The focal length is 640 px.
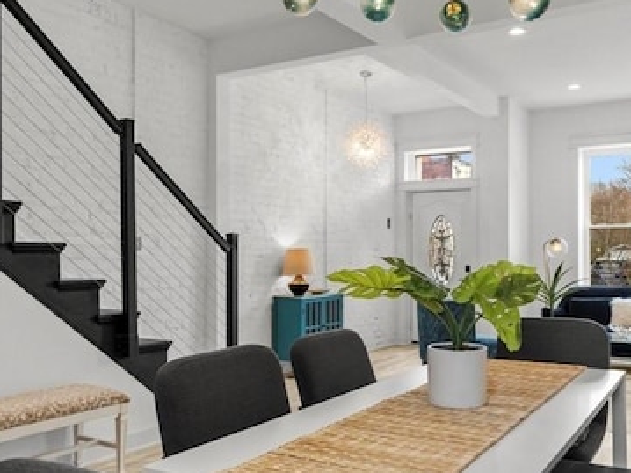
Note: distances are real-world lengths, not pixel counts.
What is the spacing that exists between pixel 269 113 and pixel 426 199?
291cm

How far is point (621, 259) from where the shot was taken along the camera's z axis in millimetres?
7366

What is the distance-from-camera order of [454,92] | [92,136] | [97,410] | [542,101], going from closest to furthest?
1. [97,410]
2. [92,136]
3. [454,92]
4. [542,101]

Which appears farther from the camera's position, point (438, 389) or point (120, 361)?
point (120, 361)

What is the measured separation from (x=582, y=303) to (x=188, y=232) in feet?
13.5

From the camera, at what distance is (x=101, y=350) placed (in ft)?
11.9

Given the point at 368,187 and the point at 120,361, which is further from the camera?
the point at 368,187

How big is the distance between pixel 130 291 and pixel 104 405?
2.19 ft

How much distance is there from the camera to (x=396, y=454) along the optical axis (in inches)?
56.6

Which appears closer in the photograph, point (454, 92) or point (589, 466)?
point (589, 466)

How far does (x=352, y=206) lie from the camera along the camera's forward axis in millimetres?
7669

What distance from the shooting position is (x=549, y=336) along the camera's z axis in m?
2.68

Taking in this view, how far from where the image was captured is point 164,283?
488 centimetres

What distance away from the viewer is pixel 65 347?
3.56 m

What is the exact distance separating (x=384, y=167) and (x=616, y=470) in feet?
21.5

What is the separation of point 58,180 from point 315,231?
3226 mm

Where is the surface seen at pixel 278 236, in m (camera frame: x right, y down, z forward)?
(-0.35, 0.01, 6.38)

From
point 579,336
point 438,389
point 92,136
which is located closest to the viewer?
point 438,389

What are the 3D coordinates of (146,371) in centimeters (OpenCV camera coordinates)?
(-96, 78, 371)

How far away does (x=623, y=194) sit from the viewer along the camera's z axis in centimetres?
741

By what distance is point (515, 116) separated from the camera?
24.4 ft

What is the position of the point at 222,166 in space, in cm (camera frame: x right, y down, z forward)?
(-74, -56, 526)

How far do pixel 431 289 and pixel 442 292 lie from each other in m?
0.03
